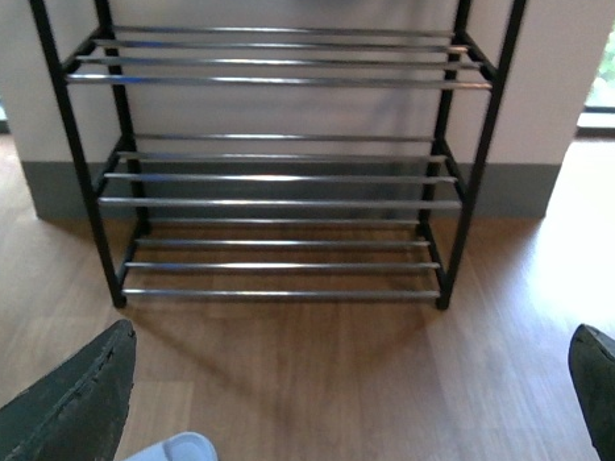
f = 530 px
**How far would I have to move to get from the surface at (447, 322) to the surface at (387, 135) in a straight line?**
Roughly 32.6 centimeters

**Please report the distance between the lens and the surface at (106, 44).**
Roughly 66.3 centimeters

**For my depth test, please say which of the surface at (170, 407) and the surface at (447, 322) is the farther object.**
The surface at (447, 322)

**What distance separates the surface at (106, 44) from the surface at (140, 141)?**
Roughly 23.3 centimeters

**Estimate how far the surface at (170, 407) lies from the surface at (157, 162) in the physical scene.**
Roughly 43.5 centimeters

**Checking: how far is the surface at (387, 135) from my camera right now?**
Roughly 88.9 centimeters

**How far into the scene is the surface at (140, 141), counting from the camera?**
Roughly 87.8 centimeters

